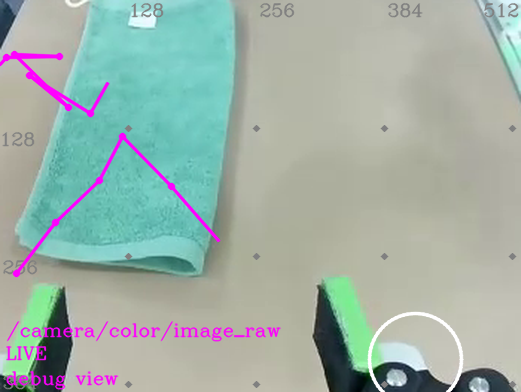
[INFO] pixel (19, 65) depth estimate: 56.2 centimetres.
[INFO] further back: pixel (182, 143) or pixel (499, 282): Pixel (182, 143).
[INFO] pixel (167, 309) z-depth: 41.2 centimetres.
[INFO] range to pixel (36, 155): 49.0 centimetres.
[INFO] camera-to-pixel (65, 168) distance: 46.8 centimetres.
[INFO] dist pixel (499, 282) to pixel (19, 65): 54.4 centimetres.
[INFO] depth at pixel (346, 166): 49.4 centimetres.
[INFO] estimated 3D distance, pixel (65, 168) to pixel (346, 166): 25.6 centimetres.
